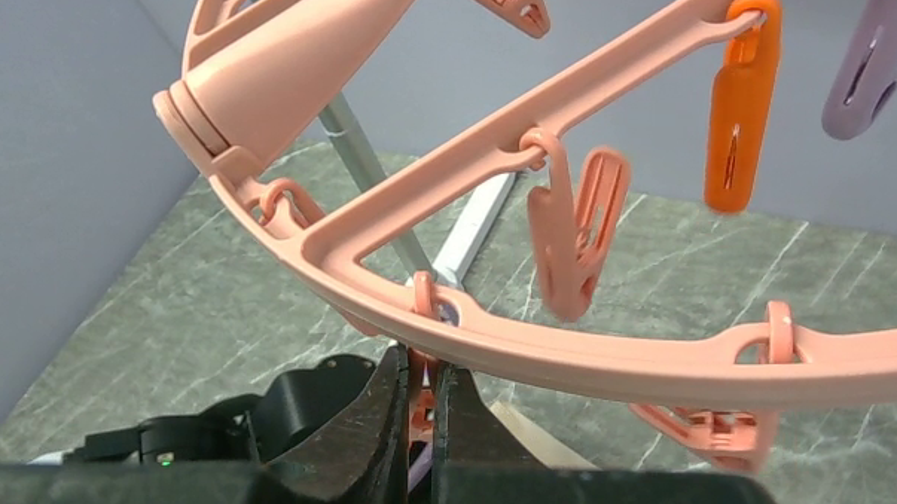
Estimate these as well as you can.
If the jaws kept going straight ahead, would they pass within 1.8 centimeters of the small pink clothespin at (515,2)? nope
Report the depth value at the small pink clothespin at (515,2). [centimeters] 24.9 centimeters
